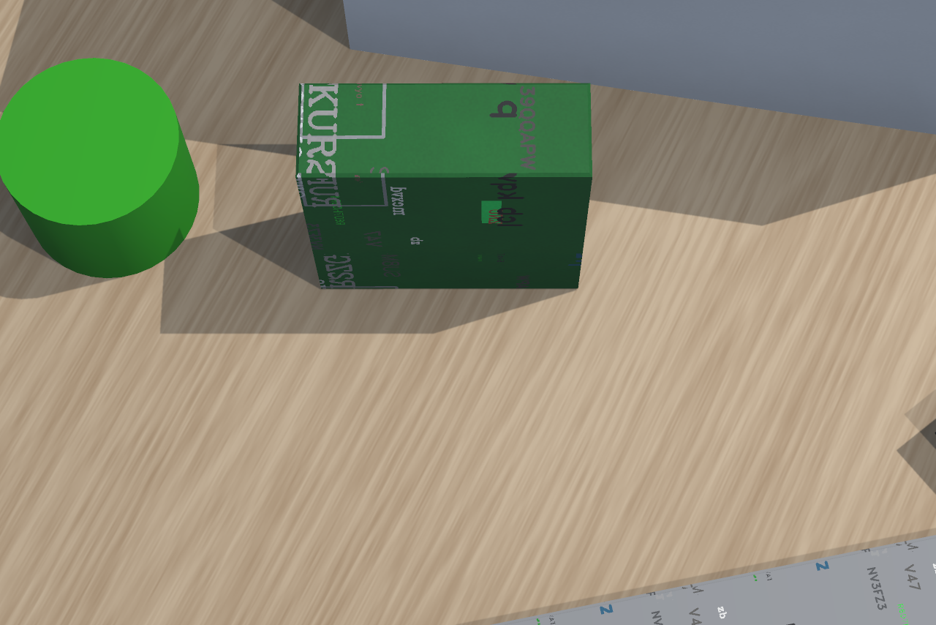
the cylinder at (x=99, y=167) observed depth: 20 inches
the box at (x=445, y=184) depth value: 18 inches
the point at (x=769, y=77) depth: 21 inches
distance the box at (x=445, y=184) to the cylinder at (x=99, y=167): 4 inches
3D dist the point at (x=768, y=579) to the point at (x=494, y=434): 3 inches
